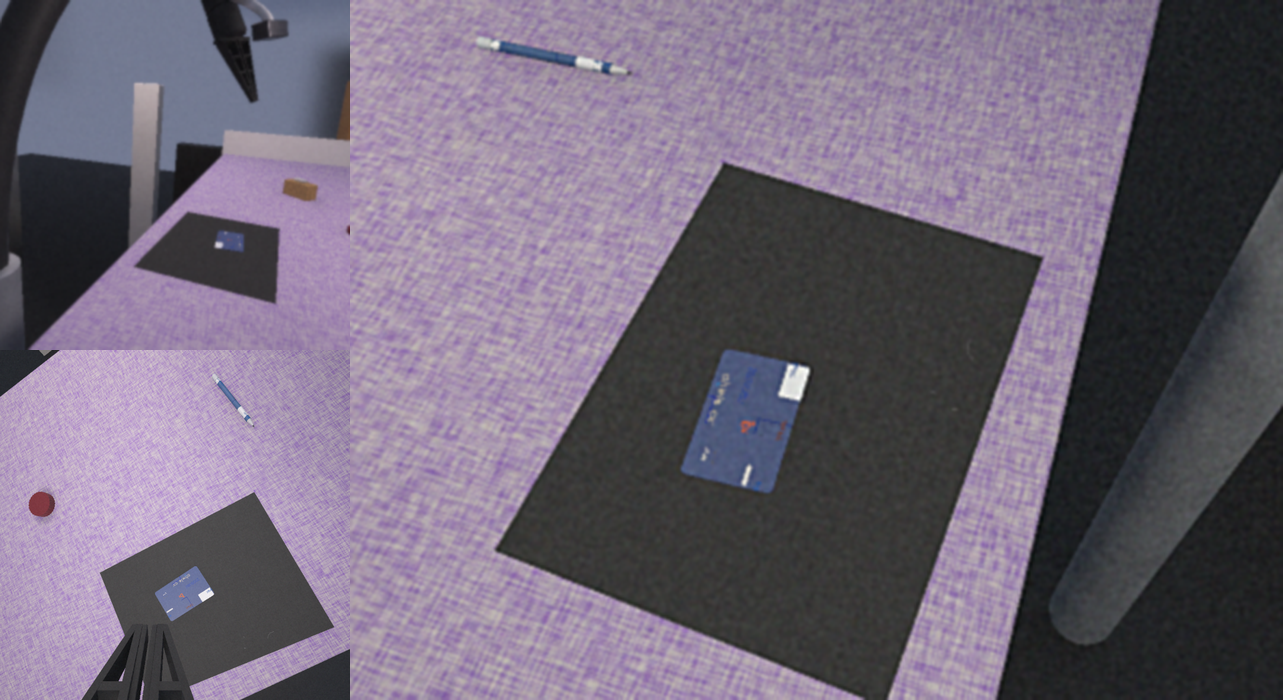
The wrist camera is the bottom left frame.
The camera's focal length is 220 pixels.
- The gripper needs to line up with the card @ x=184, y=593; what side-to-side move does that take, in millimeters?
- 25 mm right
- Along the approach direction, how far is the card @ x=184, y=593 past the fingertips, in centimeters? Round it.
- 24 cm
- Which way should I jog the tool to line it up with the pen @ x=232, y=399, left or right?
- right
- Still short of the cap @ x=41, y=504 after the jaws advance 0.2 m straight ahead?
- yes
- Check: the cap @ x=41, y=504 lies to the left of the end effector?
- yes
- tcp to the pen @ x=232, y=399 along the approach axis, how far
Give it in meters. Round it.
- 0.35 m
